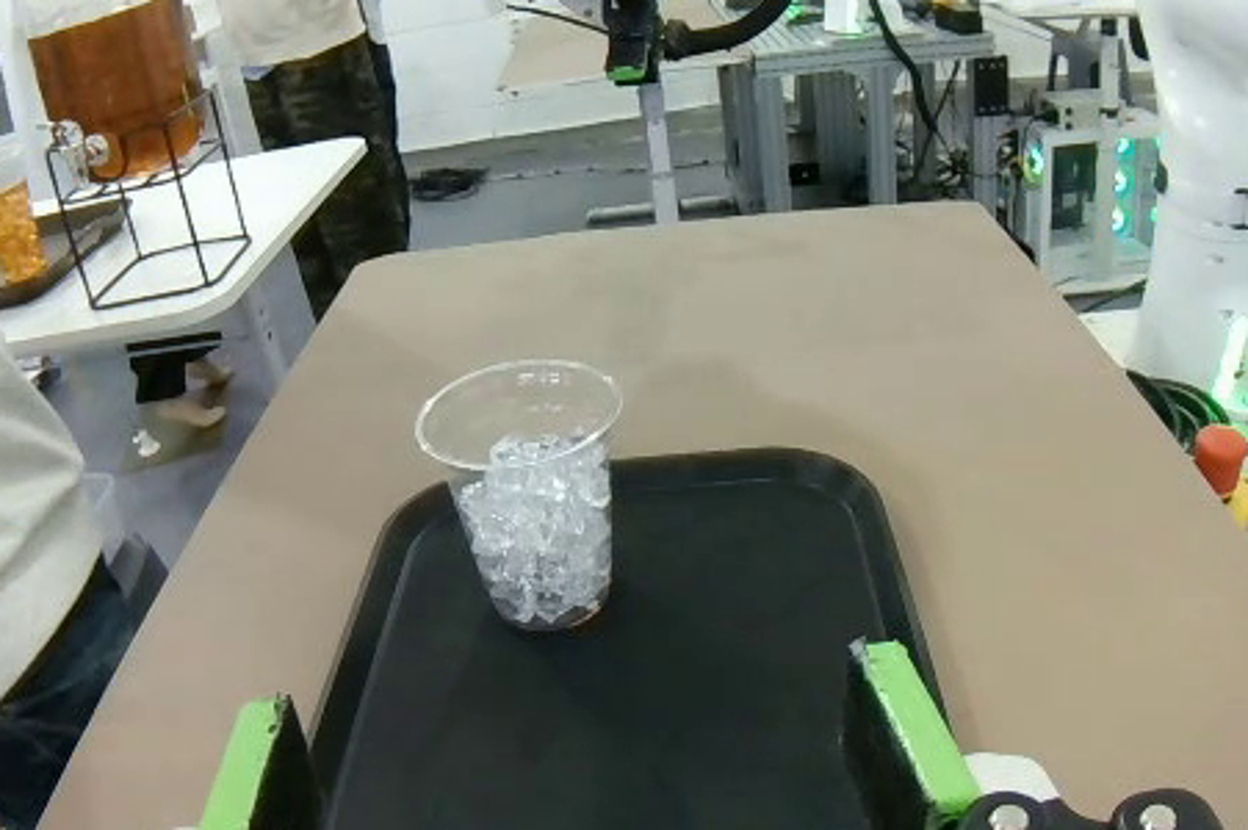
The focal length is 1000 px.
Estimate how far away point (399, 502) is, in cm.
58.4
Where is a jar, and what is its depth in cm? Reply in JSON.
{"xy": [120, 48], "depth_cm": 82.0}
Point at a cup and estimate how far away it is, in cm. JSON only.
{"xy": [527, 496], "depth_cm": 42.8}
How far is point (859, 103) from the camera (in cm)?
269.3
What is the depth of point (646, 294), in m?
0.782
